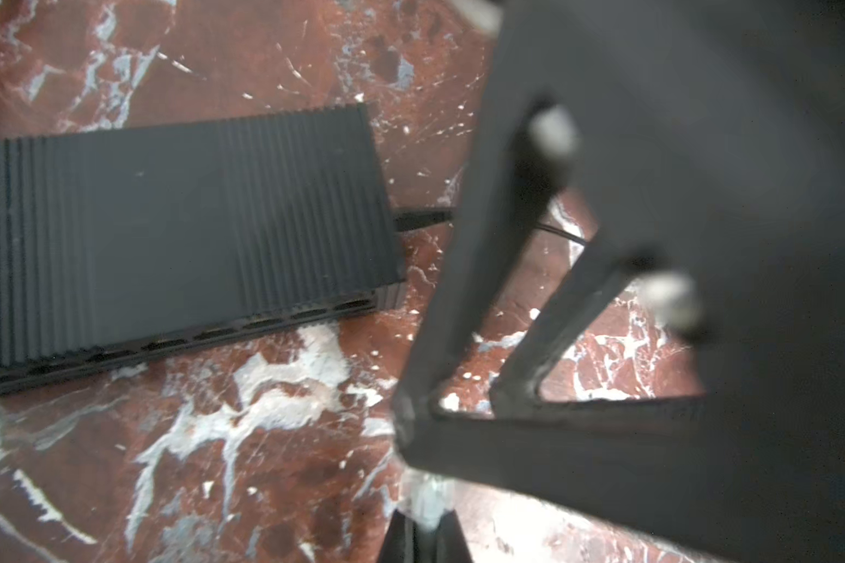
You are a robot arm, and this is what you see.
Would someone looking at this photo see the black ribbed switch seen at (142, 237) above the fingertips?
Yes.
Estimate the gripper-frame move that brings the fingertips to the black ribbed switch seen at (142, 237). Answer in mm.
It's 83 mm left, 59 mm up and 47 mm forward in the gripper's frame.
